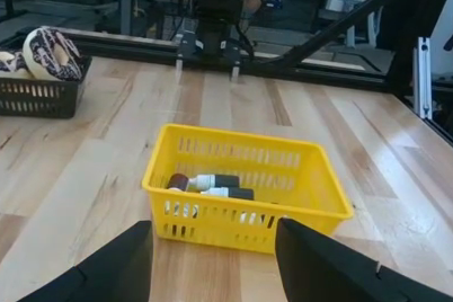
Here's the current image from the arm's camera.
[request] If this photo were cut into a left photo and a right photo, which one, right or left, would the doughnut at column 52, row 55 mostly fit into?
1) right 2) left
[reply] 2)
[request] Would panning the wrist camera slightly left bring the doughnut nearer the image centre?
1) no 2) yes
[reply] 2)
